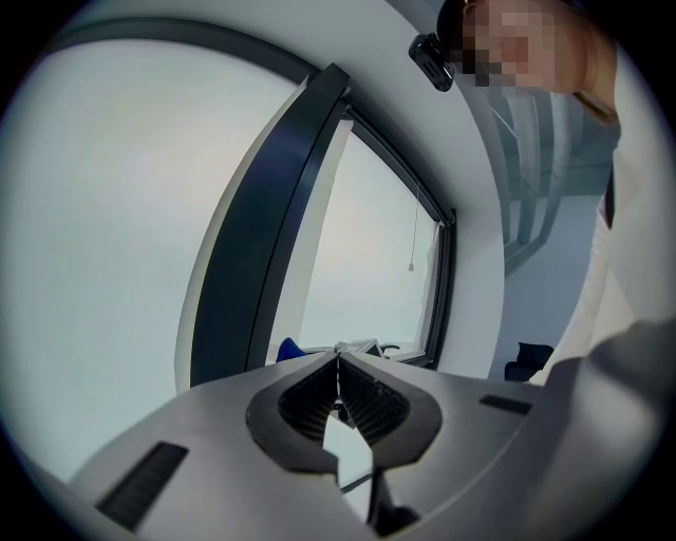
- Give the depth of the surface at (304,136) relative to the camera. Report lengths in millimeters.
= 248
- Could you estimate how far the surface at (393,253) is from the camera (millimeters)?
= 580
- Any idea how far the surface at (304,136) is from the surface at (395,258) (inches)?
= 19.3
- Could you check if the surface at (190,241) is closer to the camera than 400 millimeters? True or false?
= true
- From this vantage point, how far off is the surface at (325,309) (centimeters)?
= 40.8
